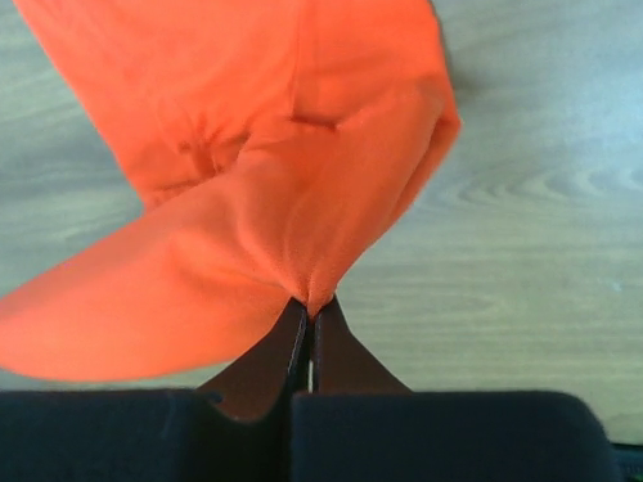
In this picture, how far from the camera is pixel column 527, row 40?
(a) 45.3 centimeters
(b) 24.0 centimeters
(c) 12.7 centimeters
(b) 24.0 centimeters
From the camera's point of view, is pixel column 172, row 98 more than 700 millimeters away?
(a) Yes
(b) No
(b) No
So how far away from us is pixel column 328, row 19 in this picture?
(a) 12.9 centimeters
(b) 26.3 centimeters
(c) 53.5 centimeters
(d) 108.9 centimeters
(b) 26.3 centimeters
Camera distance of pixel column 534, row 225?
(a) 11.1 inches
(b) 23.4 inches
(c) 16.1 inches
(a) 11.1 inches
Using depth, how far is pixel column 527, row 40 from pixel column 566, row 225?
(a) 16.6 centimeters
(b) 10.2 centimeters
(b) 10.2 centimeters
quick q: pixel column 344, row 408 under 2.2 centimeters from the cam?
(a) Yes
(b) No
(b) No
